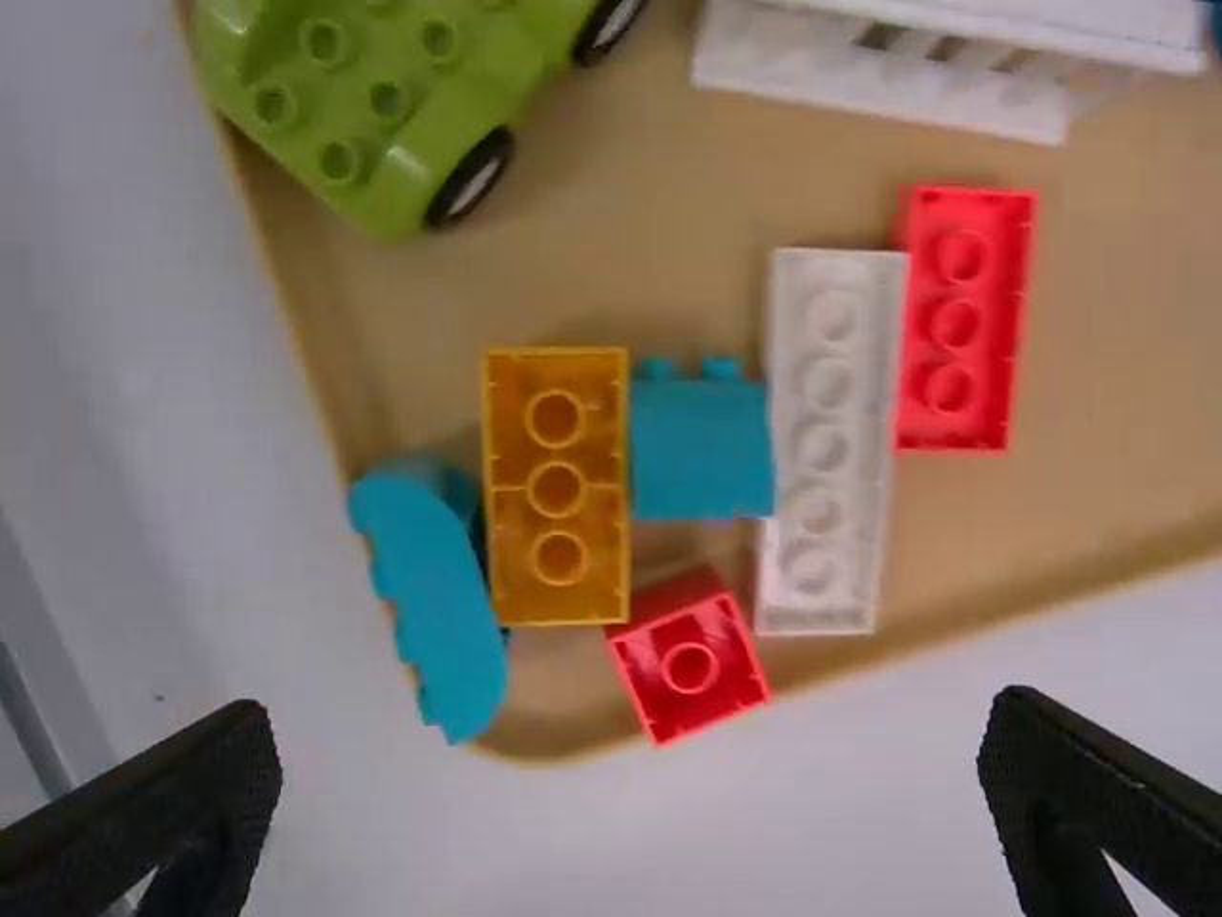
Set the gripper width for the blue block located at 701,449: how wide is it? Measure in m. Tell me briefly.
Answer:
Looks like 0.031 m.
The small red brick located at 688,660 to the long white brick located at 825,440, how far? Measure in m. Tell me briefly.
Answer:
Approximately 0.065 m.
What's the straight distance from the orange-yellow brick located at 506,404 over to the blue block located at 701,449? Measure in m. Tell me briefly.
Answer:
It's about 0.045 m.
